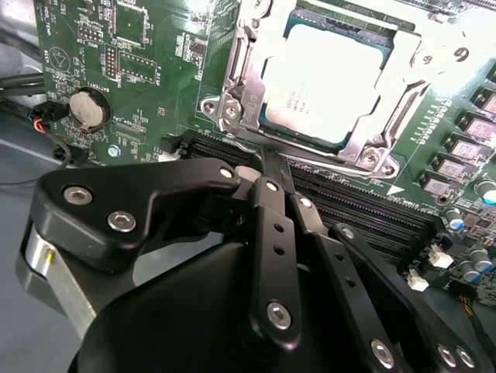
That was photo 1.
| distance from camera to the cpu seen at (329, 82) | 12.9cm |
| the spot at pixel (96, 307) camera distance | 6.4cm |
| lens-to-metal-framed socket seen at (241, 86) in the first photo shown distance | 14.1cm |
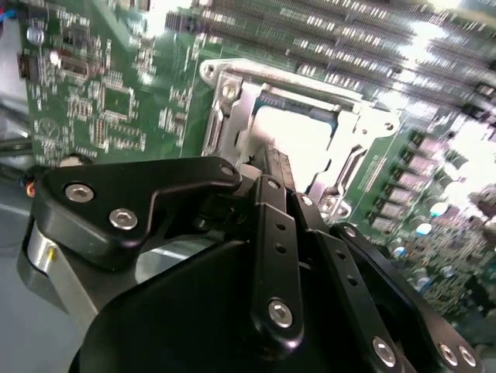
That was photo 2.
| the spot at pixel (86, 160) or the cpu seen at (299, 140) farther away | the spot at pixel (86, 160) |
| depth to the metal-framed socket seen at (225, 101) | 15.5cm |
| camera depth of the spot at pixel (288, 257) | 8.3cm |
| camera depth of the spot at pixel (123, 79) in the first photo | 16.0cm |
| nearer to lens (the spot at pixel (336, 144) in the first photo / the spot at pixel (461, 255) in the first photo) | the spot at pixel (336, 144) in the first photo |
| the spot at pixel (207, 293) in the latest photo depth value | 7.0cm |
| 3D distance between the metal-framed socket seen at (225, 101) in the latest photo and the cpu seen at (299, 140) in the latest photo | 4.2cm |
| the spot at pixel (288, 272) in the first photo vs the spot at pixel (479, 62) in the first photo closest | the spot at pixel (288, 272) in the first photo |
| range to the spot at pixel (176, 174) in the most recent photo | 10.0cm |
